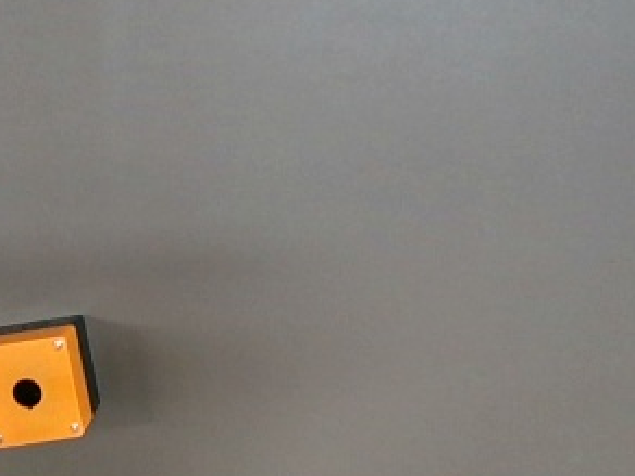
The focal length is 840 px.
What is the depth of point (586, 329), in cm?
65.9
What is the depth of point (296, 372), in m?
0.669
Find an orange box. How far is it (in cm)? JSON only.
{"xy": [38, 383], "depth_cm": 61.1}
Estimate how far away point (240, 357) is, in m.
0.669
